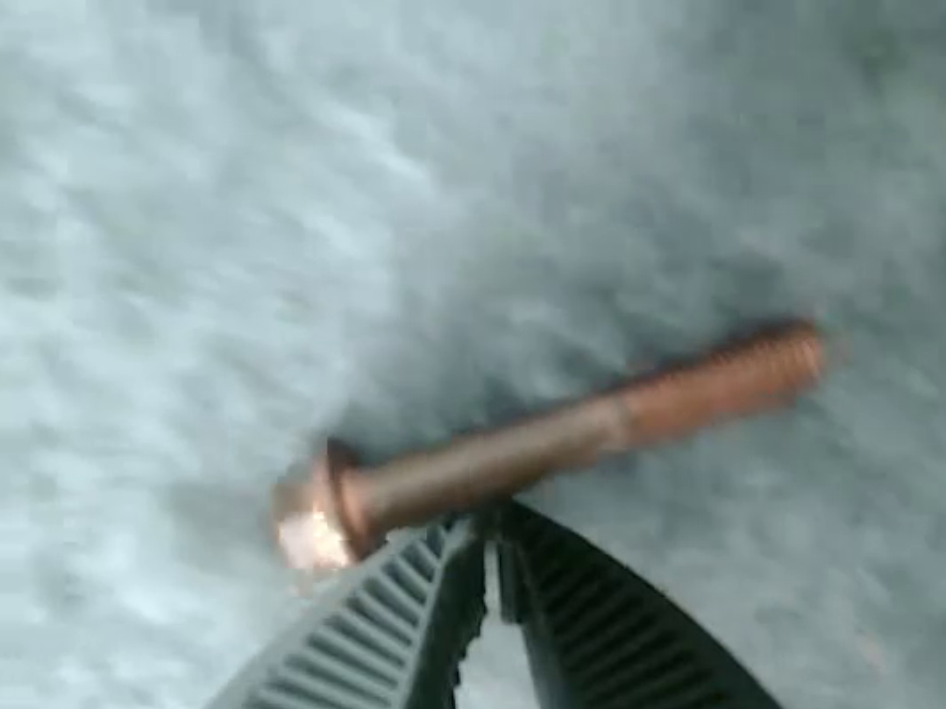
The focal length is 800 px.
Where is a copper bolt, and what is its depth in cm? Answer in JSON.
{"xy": [571, 438], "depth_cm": 11.5}
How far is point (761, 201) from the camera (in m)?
0.110
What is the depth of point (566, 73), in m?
0.103
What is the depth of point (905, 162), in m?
0.109
